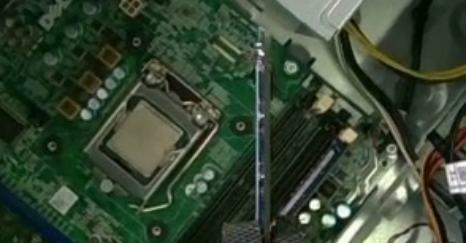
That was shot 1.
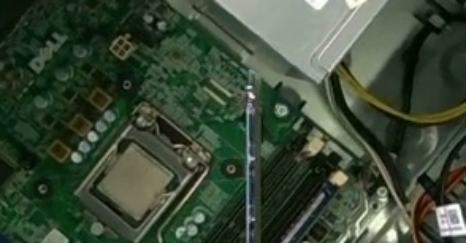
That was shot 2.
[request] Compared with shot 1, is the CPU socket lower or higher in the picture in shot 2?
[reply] lower
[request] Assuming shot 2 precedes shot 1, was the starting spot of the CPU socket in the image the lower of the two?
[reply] yes
